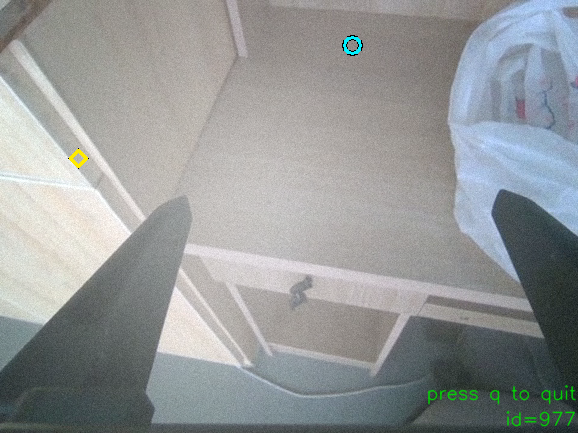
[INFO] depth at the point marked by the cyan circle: 63.0 cm
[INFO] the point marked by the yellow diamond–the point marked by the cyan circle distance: 46.0 cm
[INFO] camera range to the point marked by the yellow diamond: 33.8 cm
